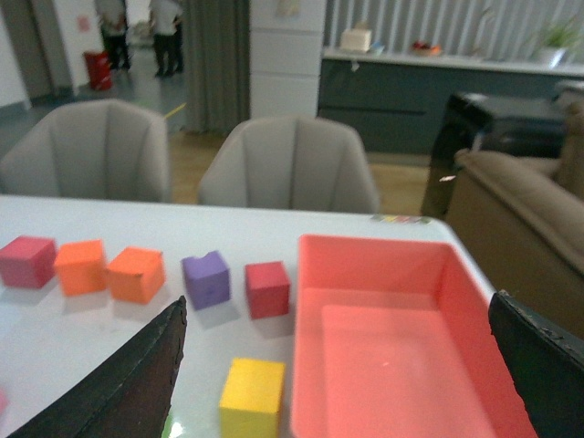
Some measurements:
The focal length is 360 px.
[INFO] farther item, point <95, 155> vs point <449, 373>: point <95, 155>
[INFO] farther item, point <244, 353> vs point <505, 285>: point <505, 285>
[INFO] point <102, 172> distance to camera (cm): 105.4
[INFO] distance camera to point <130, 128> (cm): 100.8
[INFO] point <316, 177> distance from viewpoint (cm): 103.6
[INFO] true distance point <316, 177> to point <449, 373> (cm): 66.1
